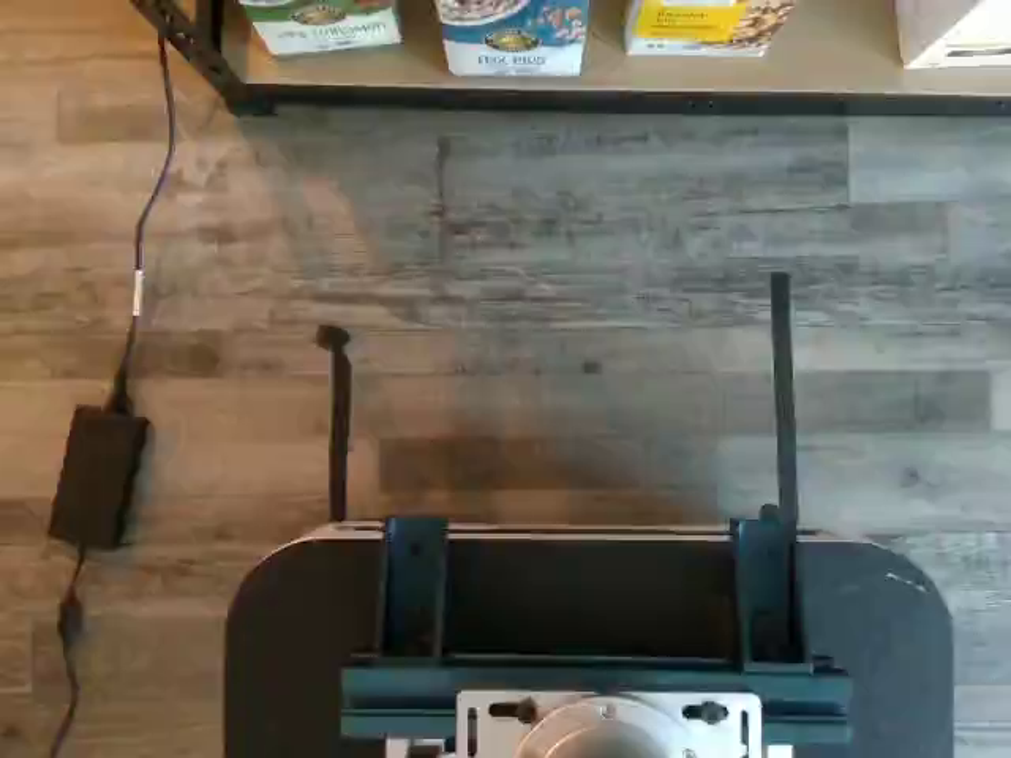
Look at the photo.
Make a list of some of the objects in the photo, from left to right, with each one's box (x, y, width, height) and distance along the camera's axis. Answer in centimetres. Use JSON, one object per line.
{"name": "black power adapter", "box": [49, 406, 99, 144], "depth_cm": 98.6}
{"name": "blue cereal box", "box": [436, 0, 153, 76], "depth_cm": 82.2}

